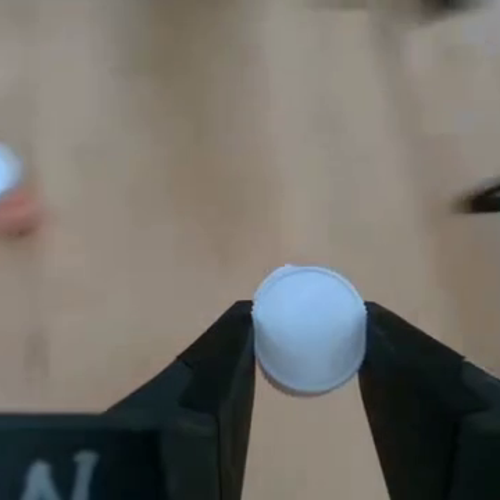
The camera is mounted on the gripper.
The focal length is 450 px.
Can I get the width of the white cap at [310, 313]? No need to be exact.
~24 mm
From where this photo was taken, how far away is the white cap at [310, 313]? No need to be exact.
~95 mm
